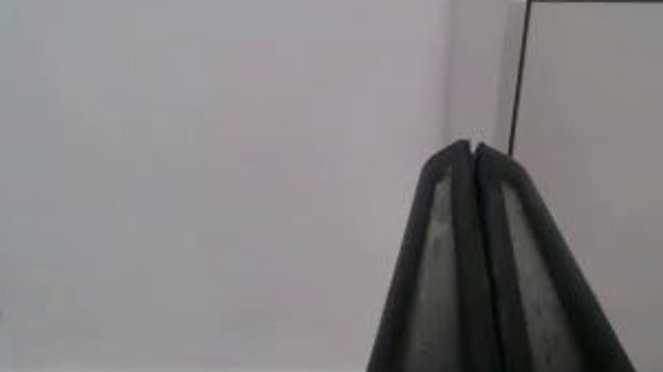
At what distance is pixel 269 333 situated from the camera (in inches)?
31.55

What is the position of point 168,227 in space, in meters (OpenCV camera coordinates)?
(-0.154, 0.040, 0.709)

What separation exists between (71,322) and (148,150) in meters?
0.263

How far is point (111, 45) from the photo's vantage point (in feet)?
1.942

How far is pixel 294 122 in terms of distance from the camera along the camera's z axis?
62.5 centimetres

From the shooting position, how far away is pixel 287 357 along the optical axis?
2.705 feet

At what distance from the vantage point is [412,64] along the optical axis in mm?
582

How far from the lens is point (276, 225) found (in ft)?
2.294

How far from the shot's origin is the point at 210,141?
64.4 centimetres

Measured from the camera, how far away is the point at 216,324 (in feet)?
2.607

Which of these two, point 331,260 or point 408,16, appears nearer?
point 408,16

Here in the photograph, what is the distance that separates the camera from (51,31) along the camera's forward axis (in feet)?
1.931

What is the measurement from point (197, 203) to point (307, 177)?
109 mm

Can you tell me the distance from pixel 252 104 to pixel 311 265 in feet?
0.633

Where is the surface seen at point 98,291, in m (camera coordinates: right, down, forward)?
(-0.239, 0.110, 0.770)

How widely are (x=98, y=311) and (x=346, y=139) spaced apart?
1.152ft

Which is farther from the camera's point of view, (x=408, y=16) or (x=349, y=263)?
(x=349, y=263)

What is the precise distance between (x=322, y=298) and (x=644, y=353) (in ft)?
1.281

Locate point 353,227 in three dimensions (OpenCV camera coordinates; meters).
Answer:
(0.023, 0.041, 0.695)

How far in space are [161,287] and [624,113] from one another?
56.0cm

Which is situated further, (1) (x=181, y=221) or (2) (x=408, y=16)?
(1) (x=181, y=221)
